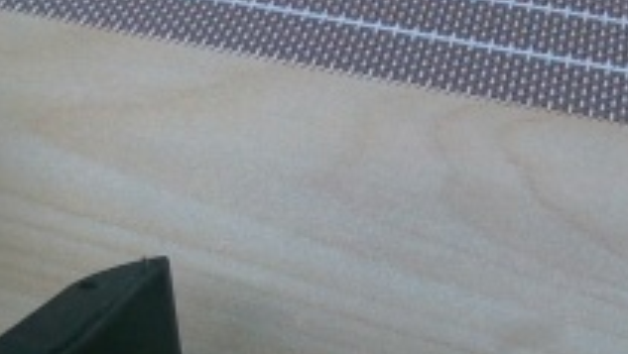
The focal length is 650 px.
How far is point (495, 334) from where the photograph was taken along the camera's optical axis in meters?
0.097

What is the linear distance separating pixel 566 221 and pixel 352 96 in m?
0.047

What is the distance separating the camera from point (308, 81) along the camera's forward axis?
13.0 centimetres

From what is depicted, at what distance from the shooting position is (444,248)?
0.106 meters

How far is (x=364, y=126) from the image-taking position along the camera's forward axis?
12.2 centimetres

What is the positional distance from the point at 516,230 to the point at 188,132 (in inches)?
2.48

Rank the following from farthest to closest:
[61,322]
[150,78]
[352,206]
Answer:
[150,78] → [352,206] → [61,322]

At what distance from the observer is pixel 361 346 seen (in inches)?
3.91

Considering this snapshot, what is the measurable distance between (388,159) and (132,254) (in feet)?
0.153

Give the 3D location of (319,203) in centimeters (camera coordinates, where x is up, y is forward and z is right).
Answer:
(-0.5, 11.4, 0.1)

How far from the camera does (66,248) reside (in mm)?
118

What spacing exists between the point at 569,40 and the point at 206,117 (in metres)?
0.073

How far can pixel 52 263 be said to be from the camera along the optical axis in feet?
0.382

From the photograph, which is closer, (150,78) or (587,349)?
(587,349)

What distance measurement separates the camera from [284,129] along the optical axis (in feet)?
0.408

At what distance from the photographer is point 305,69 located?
0.131m

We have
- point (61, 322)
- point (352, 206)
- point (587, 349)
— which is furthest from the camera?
point (352, 206)

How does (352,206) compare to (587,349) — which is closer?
(587,349)

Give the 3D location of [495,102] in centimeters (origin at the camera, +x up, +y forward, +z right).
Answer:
(1.4, 12.1, 3.5)

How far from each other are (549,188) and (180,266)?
0.064 metres

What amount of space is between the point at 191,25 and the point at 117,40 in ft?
0.049

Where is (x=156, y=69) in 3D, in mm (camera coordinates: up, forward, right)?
(21, 137, -30)
